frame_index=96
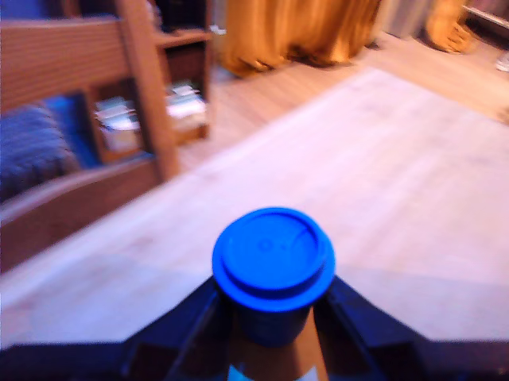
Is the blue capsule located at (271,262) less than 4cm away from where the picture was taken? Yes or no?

no

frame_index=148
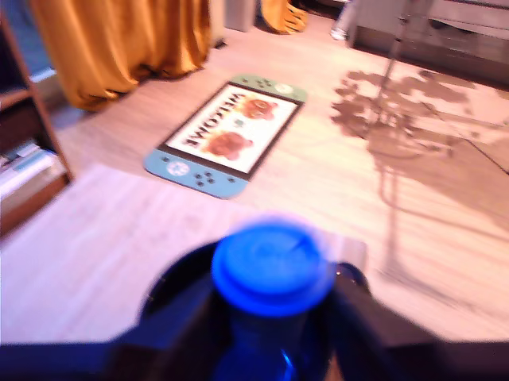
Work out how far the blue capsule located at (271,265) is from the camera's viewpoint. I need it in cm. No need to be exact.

Its depth is about 9cm.

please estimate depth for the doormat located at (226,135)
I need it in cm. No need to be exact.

The depth is 155cm.

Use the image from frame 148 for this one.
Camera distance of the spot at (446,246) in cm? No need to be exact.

The depth is 120cm.

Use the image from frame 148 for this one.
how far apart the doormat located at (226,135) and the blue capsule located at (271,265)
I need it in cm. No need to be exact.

approx 149cm

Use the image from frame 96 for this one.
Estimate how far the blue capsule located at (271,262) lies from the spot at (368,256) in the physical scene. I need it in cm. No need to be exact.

I get 8cm.

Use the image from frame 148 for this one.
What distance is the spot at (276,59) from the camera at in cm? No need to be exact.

Estimated at 209cm.

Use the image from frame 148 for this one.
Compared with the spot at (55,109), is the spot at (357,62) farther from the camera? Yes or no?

yes

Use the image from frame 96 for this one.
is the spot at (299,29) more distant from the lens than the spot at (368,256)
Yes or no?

yes

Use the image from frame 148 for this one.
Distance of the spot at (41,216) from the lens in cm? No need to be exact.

Depth: 30cm.

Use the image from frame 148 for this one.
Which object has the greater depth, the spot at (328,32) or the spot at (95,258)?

the spot at (328,32)

